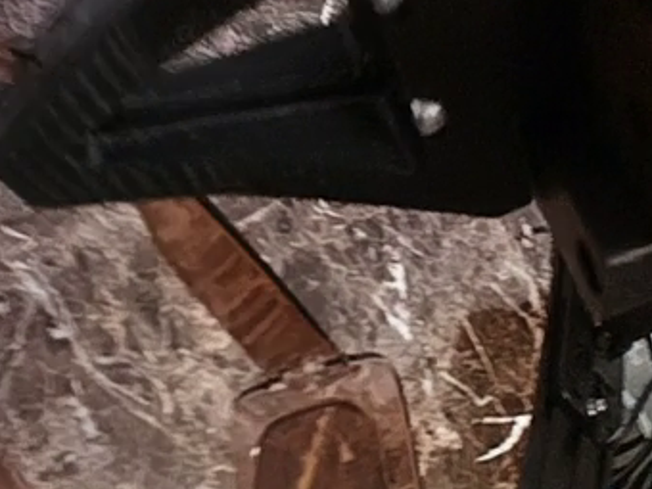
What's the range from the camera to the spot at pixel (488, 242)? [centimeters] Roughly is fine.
41

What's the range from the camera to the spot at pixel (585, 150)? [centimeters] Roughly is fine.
8

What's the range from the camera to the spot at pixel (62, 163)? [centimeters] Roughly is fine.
9

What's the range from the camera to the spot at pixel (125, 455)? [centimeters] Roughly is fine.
20

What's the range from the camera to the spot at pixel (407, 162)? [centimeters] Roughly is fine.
9

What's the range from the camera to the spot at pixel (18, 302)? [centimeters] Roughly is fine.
21

